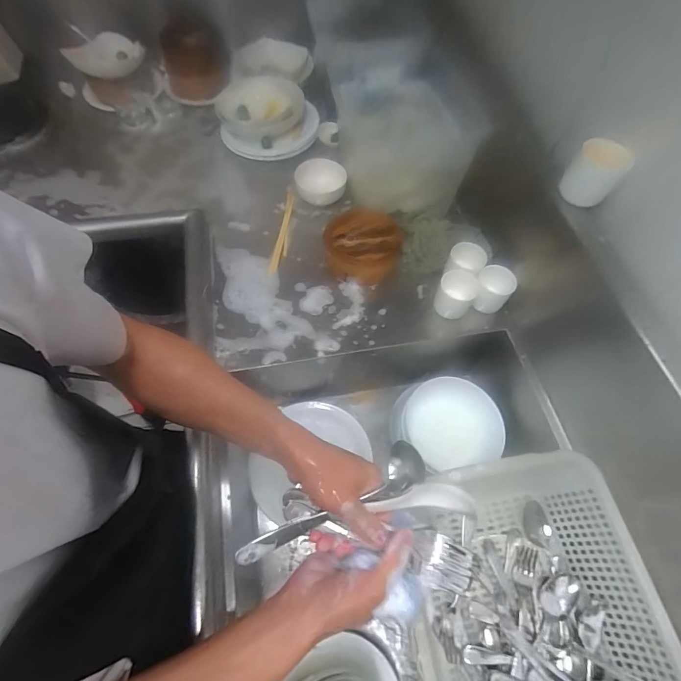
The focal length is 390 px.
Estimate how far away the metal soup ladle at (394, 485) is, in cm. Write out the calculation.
Edges: (241, 564), (413, 446)
True size ≈ 21.5 cm
Apparent size = √((413 - 241)² + (564 - 446)²) = 209 px
Distance = focal length × true size / apparent size = 390 × 21.5 / 209 = 40.1 cm
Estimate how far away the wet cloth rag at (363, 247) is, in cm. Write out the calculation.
Edges: (322, 238), (404, 238)
True size ≈ 16.2 cm
Apparent size = 404 - 322 = 82 px
Distance = focal length × true size / apparent size = 390 × 16.2 / 82 = 77.0 cm
